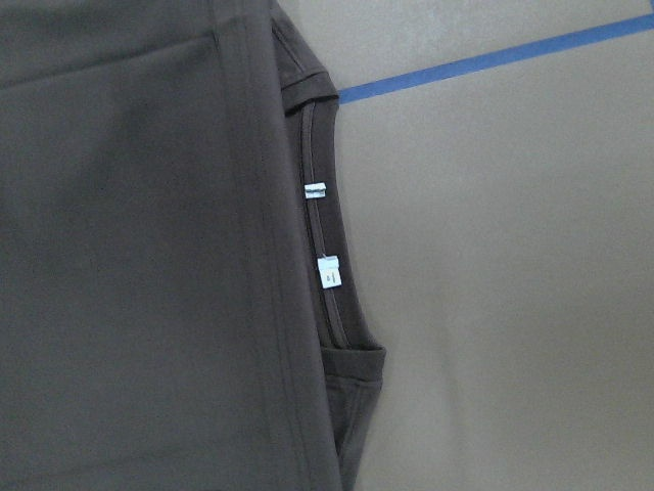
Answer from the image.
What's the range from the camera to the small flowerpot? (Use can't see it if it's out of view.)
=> can't see it
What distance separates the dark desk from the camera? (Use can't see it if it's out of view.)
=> can't see it
